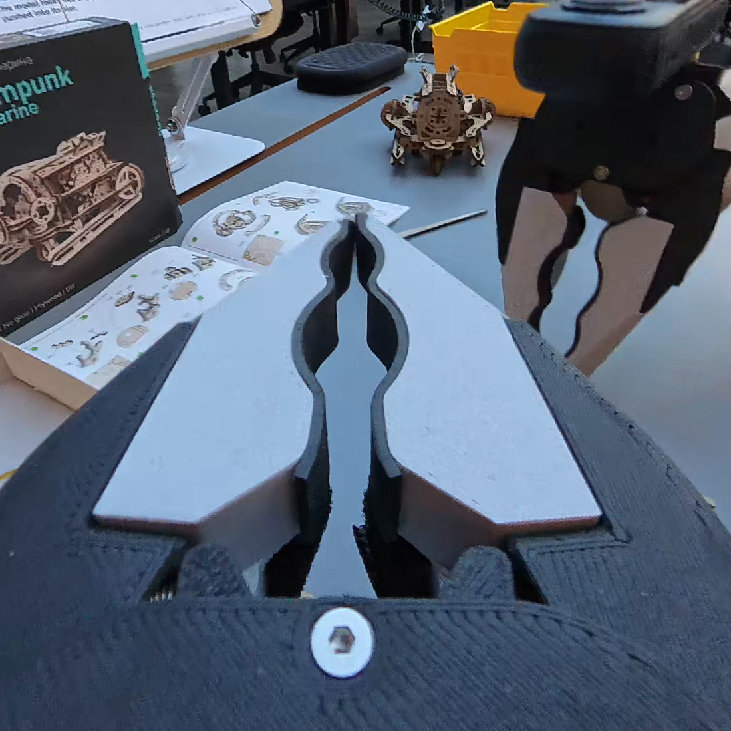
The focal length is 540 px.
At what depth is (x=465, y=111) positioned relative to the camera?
0.500 meters

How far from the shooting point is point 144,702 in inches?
2.07

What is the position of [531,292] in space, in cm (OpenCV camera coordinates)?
(8.2, -3.9, 26.2)

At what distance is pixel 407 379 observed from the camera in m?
0.086

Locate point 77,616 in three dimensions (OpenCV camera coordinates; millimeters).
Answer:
(-30, 25, 61)

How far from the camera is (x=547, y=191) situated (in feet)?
0.800

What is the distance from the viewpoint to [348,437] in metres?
0.290

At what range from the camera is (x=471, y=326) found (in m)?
0.095

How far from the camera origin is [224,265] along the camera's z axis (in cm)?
39.3

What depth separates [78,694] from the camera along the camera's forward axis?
0.174 feet

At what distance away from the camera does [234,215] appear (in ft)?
1.446

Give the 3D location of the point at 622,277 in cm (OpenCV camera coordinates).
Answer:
(11.5, -4.3, 23.7)
